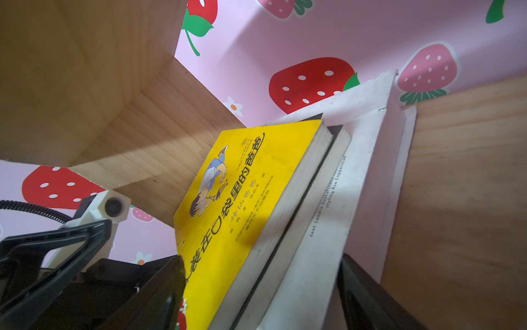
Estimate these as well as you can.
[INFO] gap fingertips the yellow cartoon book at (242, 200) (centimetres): 5.7
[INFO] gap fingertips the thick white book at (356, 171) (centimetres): 7.4
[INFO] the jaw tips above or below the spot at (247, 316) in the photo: above
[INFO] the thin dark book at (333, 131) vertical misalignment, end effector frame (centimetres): up: 4.6
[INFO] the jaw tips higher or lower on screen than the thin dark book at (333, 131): lower
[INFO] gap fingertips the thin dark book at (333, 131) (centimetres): 9.5
